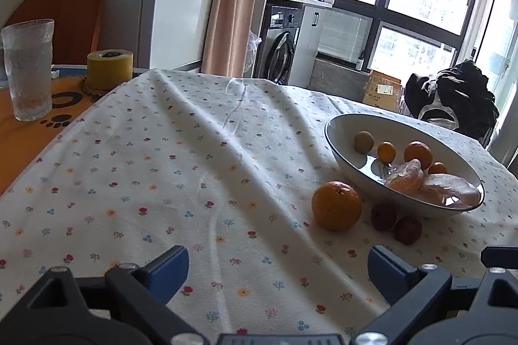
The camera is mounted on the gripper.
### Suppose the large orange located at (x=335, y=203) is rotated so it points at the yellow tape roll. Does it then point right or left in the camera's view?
left

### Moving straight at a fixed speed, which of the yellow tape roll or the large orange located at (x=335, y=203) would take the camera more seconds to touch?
the yellow tape roll

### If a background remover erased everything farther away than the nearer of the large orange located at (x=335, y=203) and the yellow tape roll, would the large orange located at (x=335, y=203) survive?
yes

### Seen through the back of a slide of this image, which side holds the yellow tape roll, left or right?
right

